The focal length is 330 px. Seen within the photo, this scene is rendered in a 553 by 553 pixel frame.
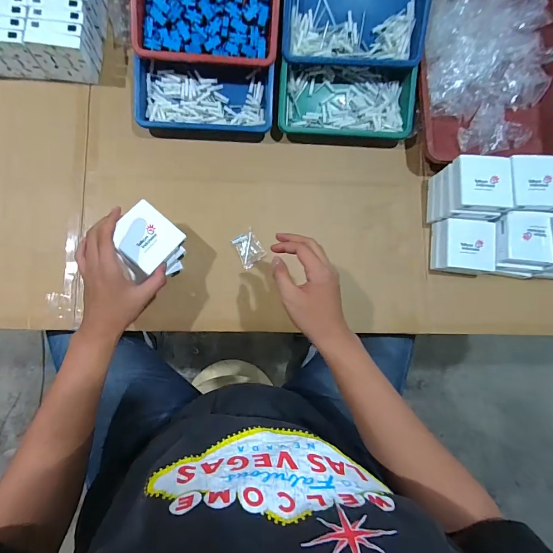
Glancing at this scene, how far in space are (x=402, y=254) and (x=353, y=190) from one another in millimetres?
160

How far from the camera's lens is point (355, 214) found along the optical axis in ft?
2.163

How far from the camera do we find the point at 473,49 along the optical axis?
641 mm

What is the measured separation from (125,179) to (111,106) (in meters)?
0.146

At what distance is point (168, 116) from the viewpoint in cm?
58.9

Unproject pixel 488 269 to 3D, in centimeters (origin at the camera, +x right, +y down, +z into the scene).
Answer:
(36.1, -1.2, 60.9)

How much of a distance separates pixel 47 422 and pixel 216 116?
1.759 ft

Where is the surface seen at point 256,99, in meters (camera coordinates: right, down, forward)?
(-0.039, -0.324, 0.607)

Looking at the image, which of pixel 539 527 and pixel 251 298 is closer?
pixel 251 298

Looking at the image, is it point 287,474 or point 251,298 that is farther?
point 251,298

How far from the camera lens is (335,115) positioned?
62.5 cm

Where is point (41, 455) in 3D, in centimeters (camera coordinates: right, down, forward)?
(-25.4, 19.3, 33.8)

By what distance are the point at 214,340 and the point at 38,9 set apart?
102.8cm

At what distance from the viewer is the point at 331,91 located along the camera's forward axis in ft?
2.043

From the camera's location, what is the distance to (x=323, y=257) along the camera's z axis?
1.460 feet

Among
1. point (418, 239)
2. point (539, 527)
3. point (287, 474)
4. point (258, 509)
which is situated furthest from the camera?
point (539, 527)

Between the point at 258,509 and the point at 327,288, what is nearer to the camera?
the point at 258,509

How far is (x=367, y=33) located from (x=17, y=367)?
147.4 centimetres

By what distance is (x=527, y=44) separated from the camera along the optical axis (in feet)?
2.169

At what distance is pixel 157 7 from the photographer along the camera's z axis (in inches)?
21.23

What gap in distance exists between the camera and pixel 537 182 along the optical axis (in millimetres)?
575

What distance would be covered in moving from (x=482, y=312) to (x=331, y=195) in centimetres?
43.6

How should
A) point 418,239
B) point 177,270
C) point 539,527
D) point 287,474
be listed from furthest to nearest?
point 539,527
point 418,239
point 177,270
point 287,474
